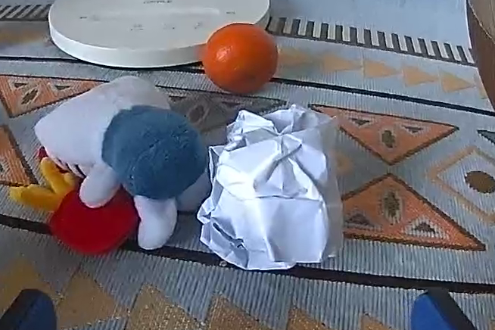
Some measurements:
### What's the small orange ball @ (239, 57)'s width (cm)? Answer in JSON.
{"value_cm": 3.8}

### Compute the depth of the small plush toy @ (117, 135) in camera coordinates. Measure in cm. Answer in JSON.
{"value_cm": 17.1}

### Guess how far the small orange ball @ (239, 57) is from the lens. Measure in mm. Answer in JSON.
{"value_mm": 236}

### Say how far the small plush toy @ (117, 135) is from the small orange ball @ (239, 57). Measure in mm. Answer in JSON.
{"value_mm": 91}

